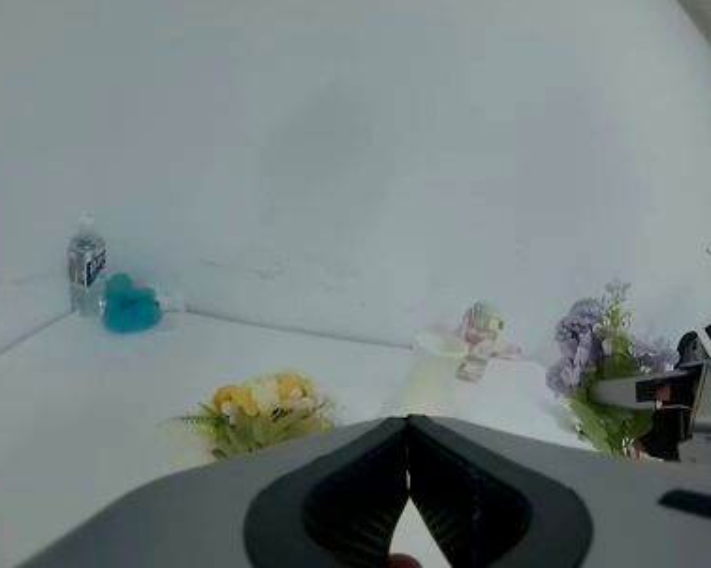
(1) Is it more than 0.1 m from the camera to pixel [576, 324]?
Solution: Yes
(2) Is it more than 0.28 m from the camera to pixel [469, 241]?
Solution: Yes
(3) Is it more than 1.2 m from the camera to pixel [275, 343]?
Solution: No
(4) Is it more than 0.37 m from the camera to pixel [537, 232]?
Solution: Yes
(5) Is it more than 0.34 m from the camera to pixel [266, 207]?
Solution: Yes
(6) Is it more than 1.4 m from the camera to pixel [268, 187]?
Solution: No
